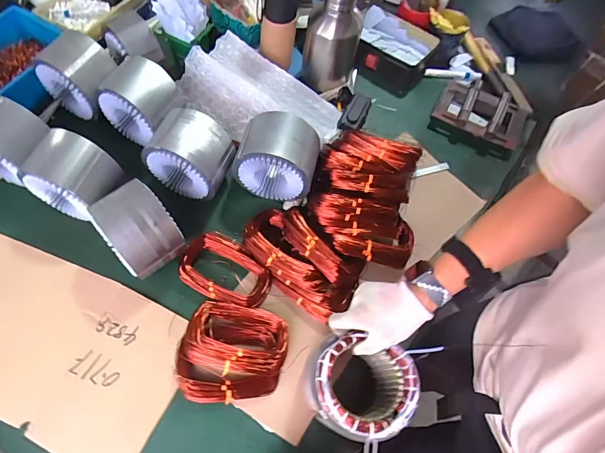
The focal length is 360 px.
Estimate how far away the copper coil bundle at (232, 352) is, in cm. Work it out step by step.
Endpoints: (177, 350), (287, 350)
Real span ≈ 19.2 cm
Apparent span = 287 - 177 = 110 px
Distance = focal length * real span / apparent span = 360 * 19.2 / 110 = 62.8 cm
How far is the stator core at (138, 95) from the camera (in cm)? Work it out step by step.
Endpoints: (159, 65), (114, 128)
Real span ≈ 16.4 cm
Apparent span = sqrt((159 - 114)^2 + (128 - 65)^2) = 77 px
Distance = focal length * real span / apparent span = 360 * 16.4 / 77 = 76.7 cm
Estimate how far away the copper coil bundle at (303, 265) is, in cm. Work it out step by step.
Endpoints: (249, 221), (349, 304)
Real span ≈ 24.5 cm
Apparent span = sqrt((349 - 249)^2 + (304 - 221)^2) = 130 px
Distance = focal length * real span / apparent span = 360 * 24.5 / 130 = 67.8 cm
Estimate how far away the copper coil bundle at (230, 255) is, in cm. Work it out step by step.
Endpoints: (186, 245), (265, 298)
Real span ≈ 18.4 cm
Apparent span = sqrt((265 - 186)^2 + (298 - 245)^2) = 95 px
Distance = focal length * real span / apparent span = 360 * 18.4 / 95 = 69.7 cm
